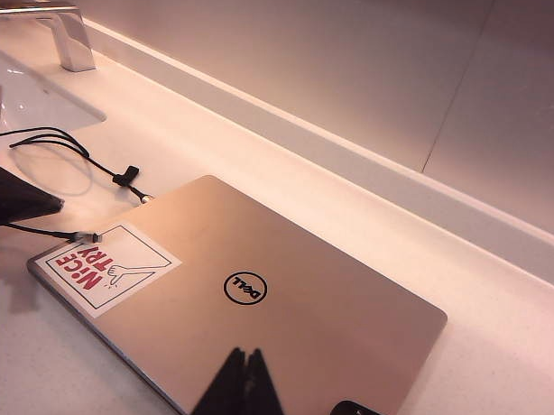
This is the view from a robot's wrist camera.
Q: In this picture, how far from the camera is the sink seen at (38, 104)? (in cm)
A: approximately 66.0cm
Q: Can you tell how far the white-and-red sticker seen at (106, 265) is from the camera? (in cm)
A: approximately 37.7cm
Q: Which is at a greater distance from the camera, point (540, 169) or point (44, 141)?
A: point (44, 141)
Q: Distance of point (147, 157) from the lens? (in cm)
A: approximately 57.2cm
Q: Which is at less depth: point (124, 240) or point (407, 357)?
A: point (407, 357)
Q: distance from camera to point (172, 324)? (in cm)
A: approximately 33.8cm
